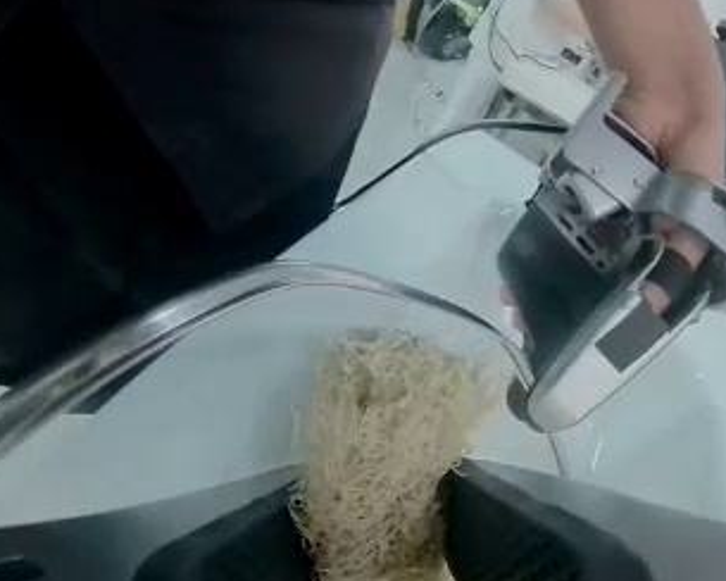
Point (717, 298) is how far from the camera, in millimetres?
Point (717, 298) sits about 119 millimetres away.

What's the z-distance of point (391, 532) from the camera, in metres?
I'd estimate 0.088 metres.

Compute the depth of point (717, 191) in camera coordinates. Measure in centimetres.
About 11.2 centimetres.

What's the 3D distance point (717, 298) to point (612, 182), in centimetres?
Roughly 7.3 centimetres in a straight line.

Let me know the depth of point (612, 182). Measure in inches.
5.5 inches.

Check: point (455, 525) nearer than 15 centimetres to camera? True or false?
True.

